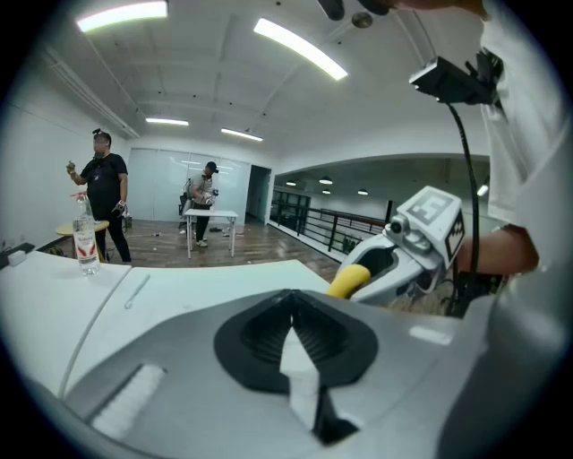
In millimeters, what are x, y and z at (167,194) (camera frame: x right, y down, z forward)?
(-3775, -986, 3426)

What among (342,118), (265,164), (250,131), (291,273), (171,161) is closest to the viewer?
(291,273)

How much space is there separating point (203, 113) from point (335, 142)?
13.037 feet

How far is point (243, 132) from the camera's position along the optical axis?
10.307ft

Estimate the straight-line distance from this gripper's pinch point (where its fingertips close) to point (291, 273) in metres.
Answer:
0.499

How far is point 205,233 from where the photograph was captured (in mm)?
3096

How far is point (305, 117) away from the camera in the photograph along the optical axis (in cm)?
323.6

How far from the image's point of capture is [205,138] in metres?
3.597

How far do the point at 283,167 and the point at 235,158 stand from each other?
170.9 centimetres

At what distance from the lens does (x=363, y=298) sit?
12.2 centimetres

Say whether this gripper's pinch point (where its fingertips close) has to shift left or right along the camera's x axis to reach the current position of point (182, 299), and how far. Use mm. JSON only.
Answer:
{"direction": "left", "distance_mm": 310}

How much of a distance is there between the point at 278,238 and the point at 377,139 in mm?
3166

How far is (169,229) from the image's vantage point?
2830 millimetres

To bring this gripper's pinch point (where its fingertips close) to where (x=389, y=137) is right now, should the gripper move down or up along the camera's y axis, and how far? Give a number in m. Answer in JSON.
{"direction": "up", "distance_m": 1.532}

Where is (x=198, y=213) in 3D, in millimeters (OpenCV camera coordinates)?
(-1238, -170, 1698)

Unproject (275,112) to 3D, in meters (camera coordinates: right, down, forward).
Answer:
(-0.313, -3.247, 3.178)

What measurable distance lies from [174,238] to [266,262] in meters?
2.089

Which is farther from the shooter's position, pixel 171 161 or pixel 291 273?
pixel 171 161

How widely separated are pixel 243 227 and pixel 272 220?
4.734 ft

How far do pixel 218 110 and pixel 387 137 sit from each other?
4.243 m

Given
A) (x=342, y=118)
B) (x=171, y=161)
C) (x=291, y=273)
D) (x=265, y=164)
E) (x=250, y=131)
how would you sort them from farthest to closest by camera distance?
1. (x=265, y=164)
2. (x=250, y=131)
3. (x=171, y=161)
4. (x=342, y=118)
5. (x=291, y=273)

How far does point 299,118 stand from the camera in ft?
10.968

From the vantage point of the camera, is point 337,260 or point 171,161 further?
point 171,161

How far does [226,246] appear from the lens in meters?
2.564

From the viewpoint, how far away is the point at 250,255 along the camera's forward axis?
2.319 m

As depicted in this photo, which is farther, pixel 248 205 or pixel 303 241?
pixel 248 205

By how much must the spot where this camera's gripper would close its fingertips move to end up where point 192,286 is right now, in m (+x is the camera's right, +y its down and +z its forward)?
(-0.319, 0.149, 0.265)
